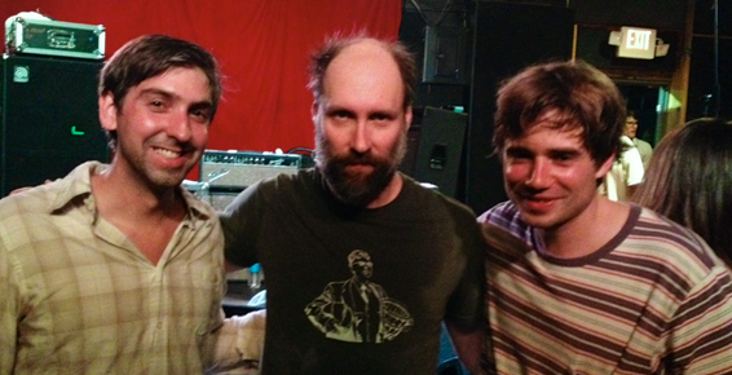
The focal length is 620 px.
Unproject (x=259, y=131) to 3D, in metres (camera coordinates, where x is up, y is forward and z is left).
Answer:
(0.51, 5.65, 0.97)

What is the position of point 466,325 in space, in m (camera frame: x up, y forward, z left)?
(-0.34, 1.53, -0.25)

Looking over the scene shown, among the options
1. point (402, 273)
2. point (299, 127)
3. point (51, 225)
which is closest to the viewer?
point (51, 225)

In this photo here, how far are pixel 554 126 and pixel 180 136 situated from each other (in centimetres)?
78

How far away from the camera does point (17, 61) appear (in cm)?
323

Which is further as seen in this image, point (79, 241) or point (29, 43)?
point (29, 43)

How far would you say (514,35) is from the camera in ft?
15.8

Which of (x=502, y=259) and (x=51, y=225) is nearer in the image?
(x=51, y=225)

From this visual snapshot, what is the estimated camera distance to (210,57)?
1.42 meters

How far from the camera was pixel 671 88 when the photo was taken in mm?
6566

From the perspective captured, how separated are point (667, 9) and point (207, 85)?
246 inches

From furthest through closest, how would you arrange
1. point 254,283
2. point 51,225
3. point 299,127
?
point 299,127
point 254,283
point 51,225

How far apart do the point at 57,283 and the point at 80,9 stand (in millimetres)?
4270

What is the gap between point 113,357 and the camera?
1239 mm

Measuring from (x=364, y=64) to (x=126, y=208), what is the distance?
2.05 ft

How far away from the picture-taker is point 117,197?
134 centimetres

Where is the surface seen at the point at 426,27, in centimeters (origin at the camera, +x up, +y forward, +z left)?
(136, 530, -51)

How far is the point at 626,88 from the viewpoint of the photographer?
6.69 metres

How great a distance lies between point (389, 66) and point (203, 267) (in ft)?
2.08

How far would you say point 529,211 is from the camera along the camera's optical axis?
1.34m

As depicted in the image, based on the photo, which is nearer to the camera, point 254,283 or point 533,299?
point 533,299

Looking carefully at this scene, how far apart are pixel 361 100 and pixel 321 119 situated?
12cm

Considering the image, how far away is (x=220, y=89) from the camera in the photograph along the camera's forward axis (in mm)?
1454
